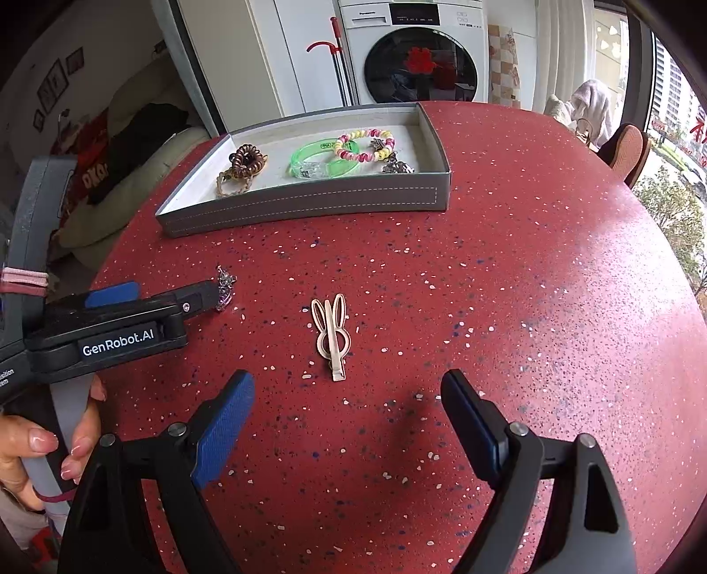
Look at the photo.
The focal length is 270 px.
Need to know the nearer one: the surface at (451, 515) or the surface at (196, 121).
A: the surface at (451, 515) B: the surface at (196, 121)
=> A
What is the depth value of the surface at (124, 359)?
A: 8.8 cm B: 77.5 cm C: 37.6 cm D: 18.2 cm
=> A
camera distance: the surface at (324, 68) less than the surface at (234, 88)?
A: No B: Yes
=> A
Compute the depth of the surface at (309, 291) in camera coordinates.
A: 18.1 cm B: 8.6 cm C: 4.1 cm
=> A
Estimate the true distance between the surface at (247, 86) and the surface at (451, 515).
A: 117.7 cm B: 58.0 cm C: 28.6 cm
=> A
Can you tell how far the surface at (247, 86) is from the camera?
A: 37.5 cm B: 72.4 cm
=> B
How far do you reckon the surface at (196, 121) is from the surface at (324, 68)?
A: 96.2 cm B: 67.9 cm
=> B
